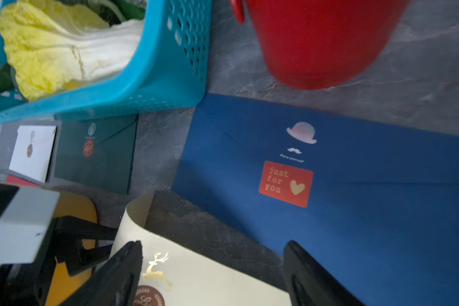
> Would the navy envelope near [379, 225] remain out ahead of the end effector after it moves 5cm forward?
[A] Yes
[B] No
B
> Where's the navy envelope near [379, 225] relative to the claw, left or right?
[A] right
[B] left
A
